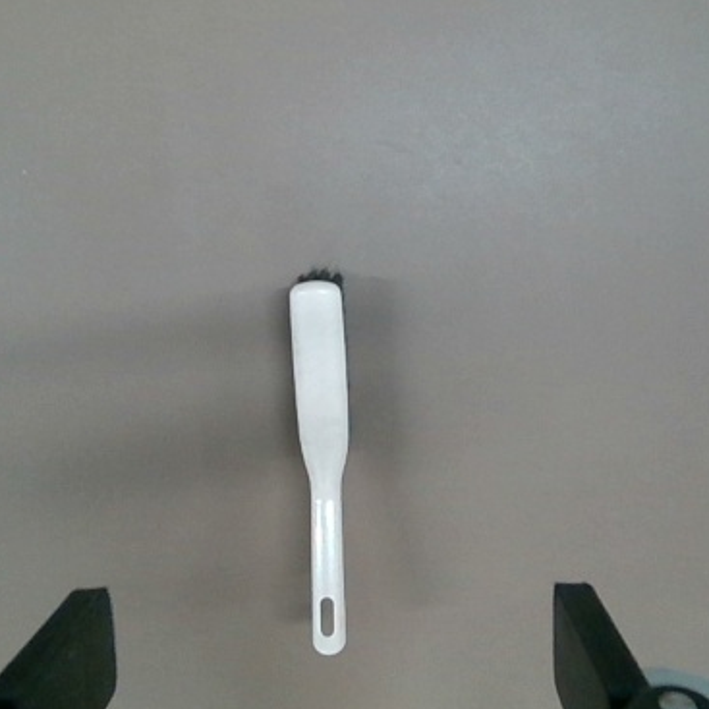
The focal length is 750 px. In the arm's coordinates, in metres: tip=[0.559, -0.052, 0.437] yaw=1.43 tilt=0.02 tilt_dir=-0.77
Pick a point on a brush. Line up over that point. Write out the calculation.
Brush: at (315, 379)
Going straight down, the gripper lands at: (371, 327)
Error right in the image: about -0.042 m
Error up in the image: about -0.033 m
Image right, in the arm's axes = (cos(yaw), sin(yaw)) = (cos(1.43), sin(1.43)) = (0.140, 0.990)
Image up, in the arm's axes = (-sin(yaw), cos(yaw)) = (-0.990, 0.140)
Move = error right * image right + error up * image up = -0.042 * (0.140, 0.990) + (-0.033) * (-0.990, 0.140) = (0.027, -0.046) m
Target = tip + move = (0.559, -0.052) + (0.027, -0.046) = (0.586, -0.098) m
Length of the move = sqrt(0.027^2 + (-0.046)^2) = 0.053 m
Lined up to begin with (within 0.02 m)? 0.053 >= 0.02, so no
